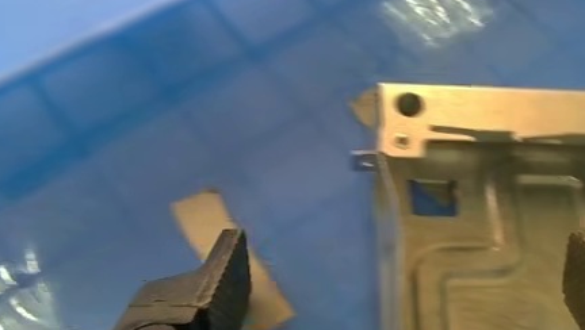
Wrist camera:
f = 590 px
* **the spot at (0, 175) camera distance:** 25 centimetres.
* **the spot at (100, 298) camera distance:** 22 centimetres.
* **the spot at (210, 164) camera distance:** 25 centimetres.
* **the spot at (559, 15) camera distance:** 29 centimetres.
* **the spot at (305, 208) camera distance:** 24 centimetres.
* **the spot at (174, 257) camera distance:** 23 centimetres.
